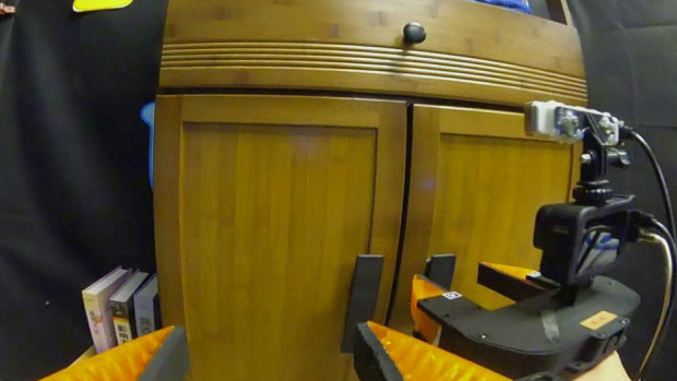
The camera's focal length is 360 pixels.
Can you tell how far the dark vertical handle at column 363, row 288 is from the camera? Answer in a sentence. The image puts the dark vertical handle at column 363, row 288 at a depth of 37.3 cm.
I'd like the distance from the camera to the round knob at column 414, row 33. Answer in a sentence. In this image, the depth of the round knob at column 414, row 33 is roughly 34.5 cm.
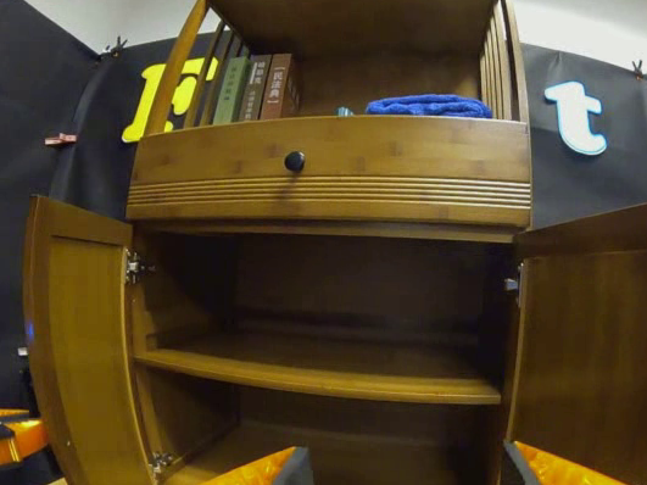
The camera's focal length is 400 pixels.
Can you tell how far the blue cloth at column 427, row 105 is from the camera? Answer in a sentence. The image puts the blue cloth at column 427, row 105 at a depth of 53.4 cm.
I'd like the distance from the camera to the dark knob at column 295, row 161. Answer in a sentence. In this image, the depth of the dark knob at column 295, row 161 is roughly 45.1 cm.
